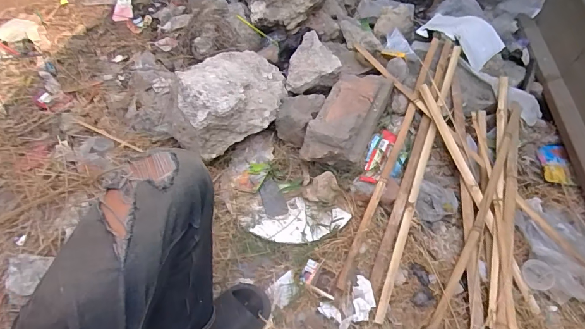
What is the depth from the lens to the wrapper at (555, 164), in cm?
112.5
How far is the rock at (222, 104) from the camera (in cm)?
104.5
